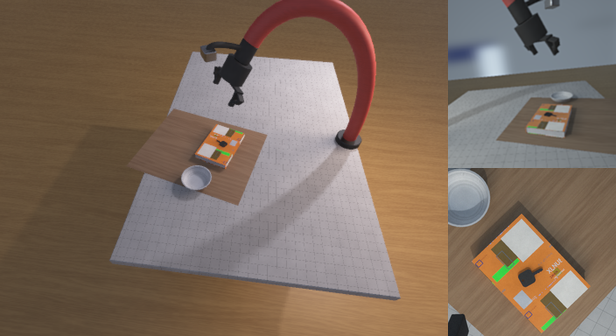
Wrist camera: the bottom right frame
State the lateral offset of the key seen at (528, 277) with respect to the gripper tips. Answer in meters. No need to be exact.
0.01 m to the left
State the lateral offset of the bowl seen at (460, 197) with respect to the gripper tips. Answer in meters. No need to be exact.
0.13 m to the left
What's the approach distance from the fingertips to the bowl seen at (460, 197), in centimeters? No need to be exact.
roughly 26 cm
